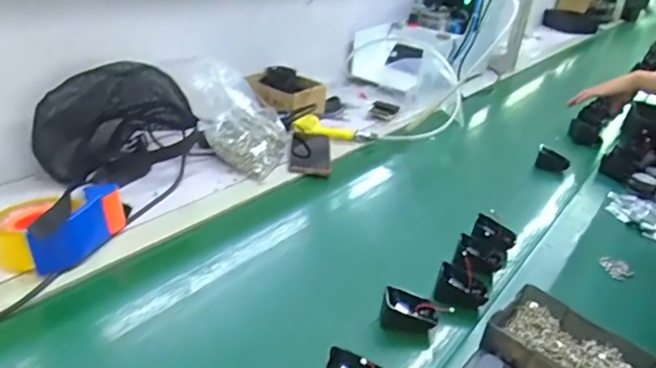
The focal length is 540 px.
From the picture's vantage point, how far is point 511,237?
84.6 cm

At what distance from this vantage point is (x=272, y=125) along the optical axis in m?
0.983

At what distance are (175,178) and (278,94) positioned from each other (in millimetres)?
331

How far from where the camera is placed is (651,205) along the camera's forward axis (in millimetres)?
998

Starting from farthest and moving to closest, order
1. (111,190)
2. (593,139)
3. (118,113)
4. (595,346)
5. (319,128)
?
(593,139) > (319,128) > (118,113) > (111,190) > (595,346)

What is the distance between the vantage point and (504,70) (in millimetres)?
1929

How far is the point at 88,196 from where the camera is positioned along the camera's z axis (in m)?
0.709

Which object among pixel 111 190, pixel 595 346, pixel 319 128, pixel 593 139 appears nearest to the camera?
pixel 595 346

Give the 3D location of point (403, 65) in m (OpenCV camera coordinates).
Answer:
(0.213, -0.336, 1.525)

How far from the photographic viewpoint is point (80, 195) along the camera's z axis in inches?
27.88

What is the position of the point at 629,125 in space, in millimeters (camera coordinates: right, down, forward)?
(762, -148, 1356)

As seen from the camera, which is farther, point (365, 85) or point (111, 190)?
point (365, 85)

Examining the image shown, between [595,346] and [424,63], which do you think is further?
[424,63]

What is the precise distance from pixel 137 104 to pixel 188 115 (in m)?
0.094

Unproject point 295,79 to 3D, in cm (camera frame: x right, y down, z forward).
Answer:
(-7.1, -23.3, 119.5)

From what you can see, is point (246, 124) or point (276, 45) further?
point (276, 45)

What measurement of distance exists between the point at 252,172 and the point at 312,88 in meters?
0.339

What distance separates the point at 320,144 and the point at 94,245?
572 mm

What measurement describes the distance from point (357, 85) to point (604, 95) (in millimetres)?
656

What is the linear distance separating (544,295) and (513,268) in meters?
0.139

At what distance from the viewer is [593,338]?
0.624 m

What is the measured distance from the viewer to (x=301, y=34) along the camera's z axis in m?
1.407

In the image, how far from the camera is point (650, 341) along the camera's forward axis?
62.9 cm
